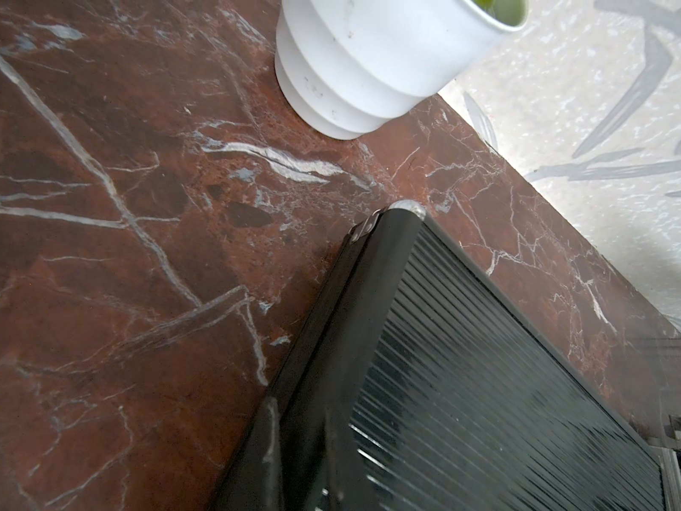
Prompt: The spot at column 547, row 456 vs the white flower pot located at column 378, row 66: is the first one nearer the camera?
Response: No

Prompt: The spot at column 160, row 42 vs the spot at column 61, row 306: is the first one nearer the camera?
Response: No

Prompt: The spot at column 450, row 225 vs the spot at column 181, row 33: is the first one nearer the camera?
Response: No

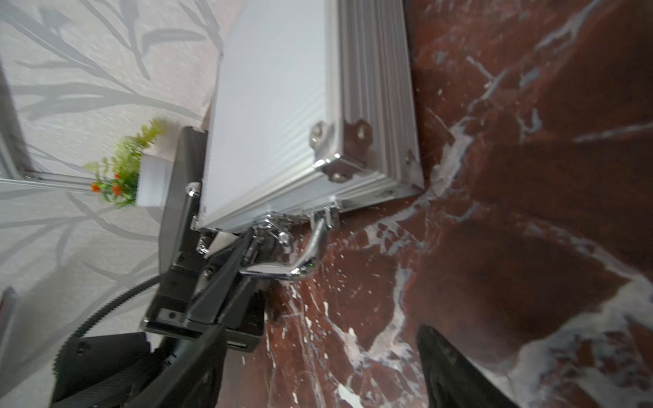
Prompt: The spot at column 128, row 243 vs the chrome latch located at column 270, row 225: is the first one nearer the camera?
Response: No

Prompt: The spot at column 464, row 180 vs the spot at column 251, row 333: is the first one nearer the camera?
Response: Yes

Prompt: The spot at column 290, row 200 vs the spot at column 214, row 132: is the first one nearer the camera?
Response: Yes

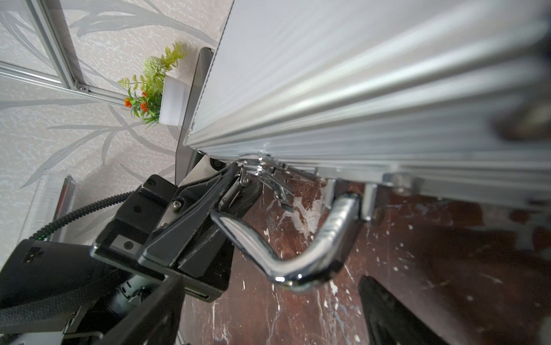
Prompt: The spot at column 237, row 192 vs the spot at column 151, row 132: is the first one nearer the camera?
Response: Yes

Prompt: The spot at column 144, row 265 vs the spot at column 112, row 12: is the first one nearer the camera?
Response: Yes

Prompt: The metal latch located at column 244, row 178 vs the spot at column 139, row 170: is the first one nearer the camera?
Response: Yes

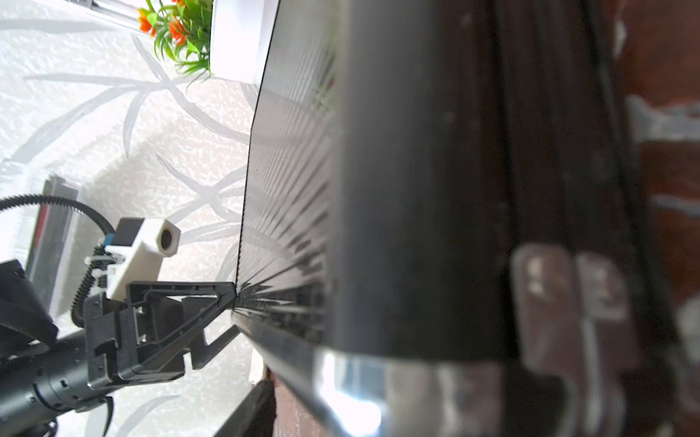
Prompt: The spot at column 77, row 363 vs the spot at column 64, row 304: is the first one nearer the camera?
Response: Yes

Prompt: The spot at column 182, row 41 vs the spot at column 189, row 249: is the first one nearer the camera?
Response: Yes

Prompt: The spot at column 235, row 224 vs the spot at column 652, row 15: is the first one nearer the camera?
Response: No

